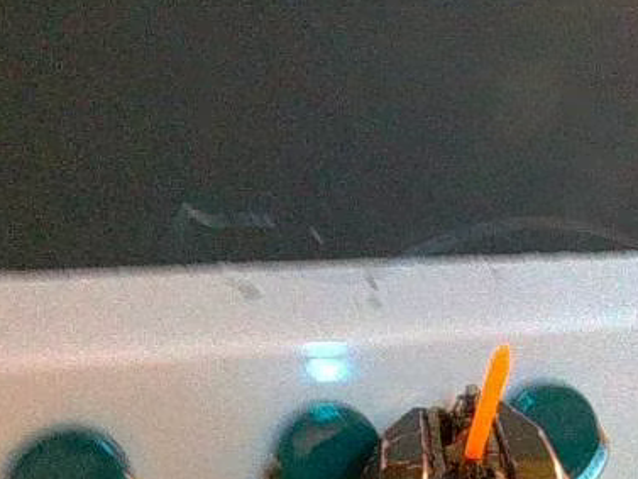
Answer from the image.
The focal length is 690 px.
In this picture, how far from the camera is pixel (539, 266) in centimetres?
13.8 cm.
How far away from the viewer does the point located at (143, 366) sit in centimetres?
11.5 cm.
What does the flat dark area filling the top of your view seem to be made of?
It seems to be made of smooth dark glass.
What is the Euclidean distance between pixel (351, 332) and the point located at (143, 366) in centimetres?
3.7 cm.
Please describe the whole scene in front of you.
I'm looking at what seems to be the front of a stove, with a dark, flat surface across the top and a pale panel below it. Several dark, rounded knob-like shapes sit along the bottom, and a bright reflection shows on the panel. Part of my gripper, with an orange piece on it, reaches in from the bottom edge.
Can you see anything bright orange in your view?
Yes, a narrow orange piece.
